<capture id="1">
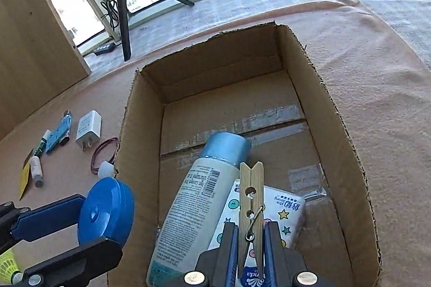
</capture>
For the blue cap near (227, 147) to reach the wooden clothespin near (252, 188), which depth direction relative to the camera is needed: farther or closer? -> closer
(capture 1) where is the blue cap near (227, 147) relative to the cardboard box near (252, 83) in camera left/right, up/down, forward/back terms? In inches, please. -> left: 0.8 inches, then down: 3.1 inches, then back: 2.7 inches
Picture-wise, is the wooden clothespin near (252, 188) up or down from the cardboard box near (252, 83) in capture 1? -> down
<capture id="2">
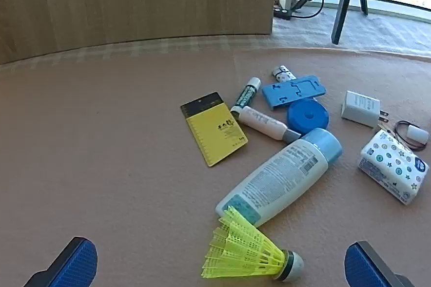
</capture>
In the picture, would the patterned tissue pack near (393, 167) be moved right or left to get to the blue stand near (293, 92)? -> left
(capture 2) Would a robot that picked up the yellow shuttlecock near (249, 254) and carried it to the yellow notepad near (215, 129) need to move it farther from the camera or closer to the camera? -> farther
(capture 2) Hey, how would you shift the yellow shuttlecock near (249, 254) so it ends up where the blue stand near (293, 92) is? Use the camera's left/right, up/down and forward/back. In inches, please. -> right: 2.8 inches, then up: 6.0 inches, then forward: 6.2 inches
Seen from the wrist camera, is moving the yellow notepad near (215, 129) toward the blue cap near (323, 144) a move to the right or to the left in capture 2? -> right
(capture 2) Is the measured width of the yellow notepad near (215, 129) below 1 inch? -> no
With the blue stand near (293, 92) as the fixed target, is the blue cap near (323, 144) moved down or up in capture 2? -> up
